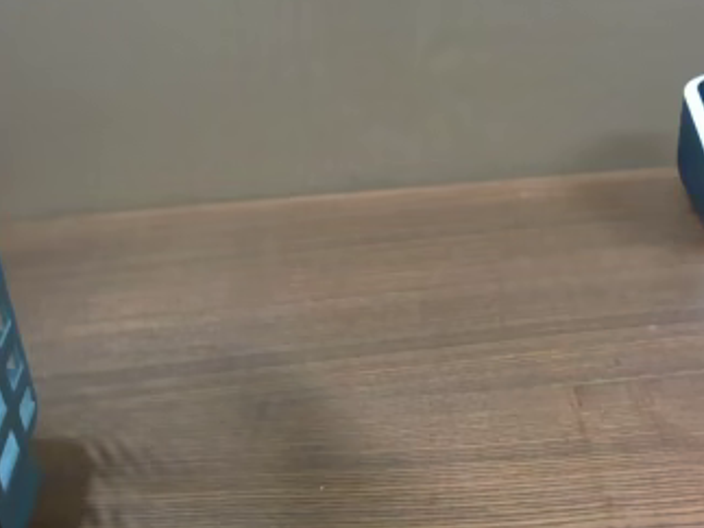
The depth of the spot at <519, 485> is 0.32 m.
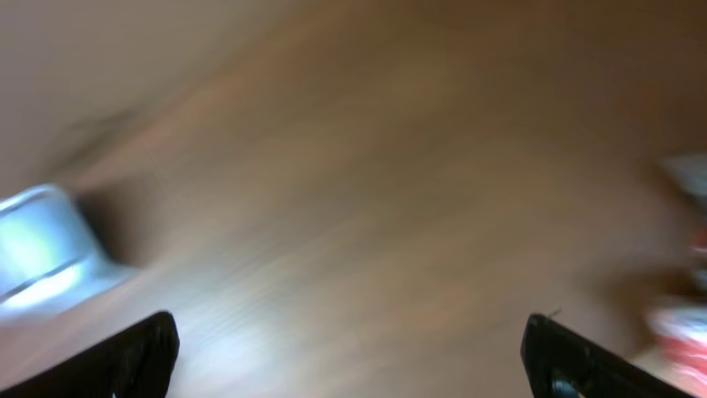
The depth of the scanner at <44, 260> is 0.36 m.
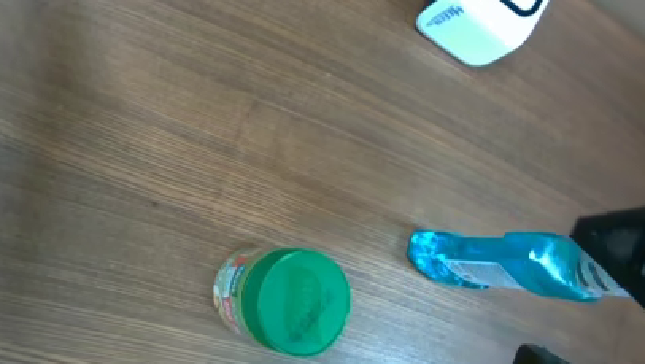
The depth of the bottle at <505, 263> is 0.37 m.
